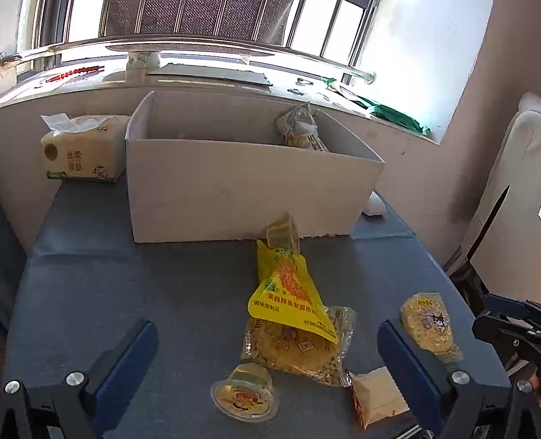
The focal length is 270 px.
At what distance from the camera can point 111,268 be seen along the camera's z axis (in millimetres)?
228

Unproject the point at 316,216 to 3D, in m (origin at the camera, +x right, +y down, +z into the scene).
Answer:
(0.056, -0.003, 0.320)

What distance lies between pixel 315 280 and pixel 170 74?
0.503 metres

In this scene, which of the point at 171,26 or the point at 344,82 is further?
the point at 344,82

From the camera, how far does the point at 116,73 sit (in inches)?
18.39

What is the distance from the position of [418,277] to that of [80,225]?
45.4 cm

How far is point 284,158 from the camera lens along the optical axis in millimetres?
253

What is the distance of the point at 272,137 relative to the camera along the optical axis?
1.476 feet

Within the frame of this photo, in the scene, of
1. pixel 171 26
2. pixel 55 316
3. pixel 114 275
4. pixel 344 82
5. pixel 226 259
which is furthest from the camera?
pixel 344 82

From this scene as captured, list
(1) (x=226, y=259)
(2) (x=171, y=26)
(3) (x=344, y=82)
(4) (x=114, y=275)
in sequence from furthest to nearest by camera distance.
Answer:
(3) (x=344, y=82), (2) (x=171, y=26), (1) (x=226, y=259), (4) (x=114, y=275)

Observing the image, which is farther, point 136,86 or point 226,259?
point 136,86

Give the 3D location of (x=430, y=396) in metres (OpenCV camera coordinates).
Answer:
(0.049, 0.052, 0.056)

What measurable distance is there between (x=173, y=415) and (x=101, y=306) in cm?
11.7

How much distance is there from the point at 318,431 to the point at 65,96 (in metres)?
0.579

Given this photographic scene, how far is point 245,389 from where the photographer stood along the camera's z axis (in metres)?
0.145

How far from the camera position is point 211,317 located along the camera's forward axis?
0.716ft

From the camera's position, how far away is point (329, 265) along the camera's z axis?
309 mm

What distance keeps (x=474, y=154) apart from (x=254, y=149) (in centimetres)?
89.5

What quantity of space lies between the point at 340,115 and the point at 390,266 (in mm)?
343

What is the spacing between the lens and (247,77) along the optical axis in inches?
22.49

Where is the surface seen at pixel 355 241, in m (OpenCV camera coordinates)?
(0.119, 0.030, 0.360)

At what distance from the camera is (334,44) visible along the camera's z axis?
2.718 ft

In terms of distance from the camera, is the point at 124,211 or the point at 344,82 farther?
the point at 344,82
